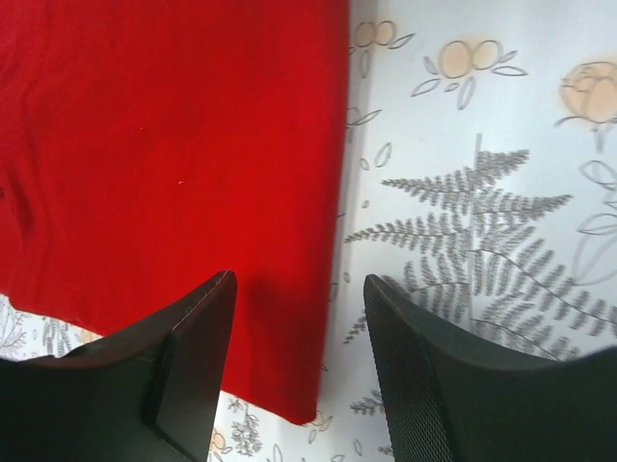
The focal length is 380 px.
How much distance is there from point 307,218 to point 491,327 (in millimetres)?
80

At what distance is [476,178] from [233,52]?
4.63 inches

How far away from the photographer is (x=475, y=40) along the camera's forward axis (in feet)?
0.423

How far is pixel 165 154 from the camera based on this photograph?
0.188 meters

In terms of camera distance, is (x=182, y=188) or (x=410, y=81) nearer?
(x=410, y=81)

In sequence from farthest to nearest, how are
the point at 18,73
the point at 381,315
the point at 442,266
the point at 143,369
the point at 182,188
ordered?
the point at 18,73
the point at 182,188
the point at 442,266
the point at 381,315
the point at 143,369

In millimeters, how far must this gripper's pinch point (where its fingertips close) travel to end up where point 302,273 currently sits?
9

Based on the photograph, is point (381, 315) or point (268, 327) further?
point (268, 327)

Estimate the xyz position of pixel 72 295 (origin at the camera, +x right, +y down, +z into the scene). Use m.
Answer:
(-0.137, 0.036, 0.226)

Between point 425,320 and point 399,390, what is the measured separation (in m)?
0.019

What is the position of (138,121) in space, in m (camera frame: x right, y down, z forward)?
(-0.083, -0.058, 0.193)

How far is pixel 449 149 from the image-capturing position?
135 millimetres

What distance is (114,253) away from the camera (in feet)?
0.683

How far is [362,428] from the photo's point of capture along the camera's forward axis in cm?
15.8

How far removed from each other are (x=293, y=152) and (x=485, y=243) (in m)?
0.082

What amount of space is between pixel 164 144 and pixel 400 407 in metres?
0.159

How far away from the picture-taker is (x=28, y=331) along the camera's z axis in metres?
0.275

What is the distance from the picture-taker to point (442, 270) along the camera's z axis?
0.139 metres

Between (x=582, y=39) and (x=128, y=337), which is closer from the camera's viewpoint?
(x=128, y=337)

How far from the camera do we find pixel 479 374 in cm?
5.2

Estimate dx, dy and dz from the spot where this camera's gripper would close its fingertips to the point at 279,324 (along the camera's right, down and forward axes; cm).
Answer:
(-0.8, 2.1, 1.5)

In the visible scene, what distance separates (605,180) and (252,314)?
139 millimetres

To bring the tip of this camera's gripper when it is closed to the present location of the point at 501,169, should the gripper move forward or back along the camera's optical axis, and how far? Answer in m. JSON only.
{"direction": "back", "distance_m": 0.021}

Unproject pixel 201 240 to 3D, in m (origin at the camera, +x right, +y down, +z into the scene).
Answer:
(-0.048, 0.003, 0.183)

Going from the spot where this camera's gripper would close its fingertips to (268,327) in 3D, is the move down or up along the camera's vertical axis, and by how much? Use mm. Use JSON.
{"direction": "down", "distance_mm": 23}

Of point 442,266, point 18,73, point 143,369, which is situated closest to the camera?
point 143,369

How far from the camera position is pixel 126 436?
6.3 centimetres
